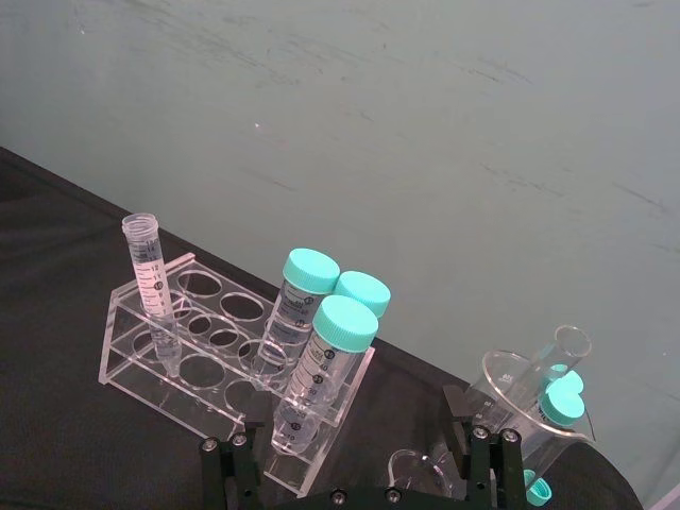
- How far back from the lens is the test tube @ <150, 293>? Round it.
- Roughly 10 in.
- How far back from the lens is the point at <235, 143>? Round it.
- Roughly 30 in.
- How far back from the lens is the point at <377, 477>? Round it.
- Roughly 12 in.
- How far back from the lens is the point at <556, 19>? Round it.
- Roughly 22 in.
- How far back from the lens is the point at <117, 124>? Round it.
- Roughly 32 in.
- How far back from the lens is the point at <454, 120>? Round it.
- Roughly 26 in.
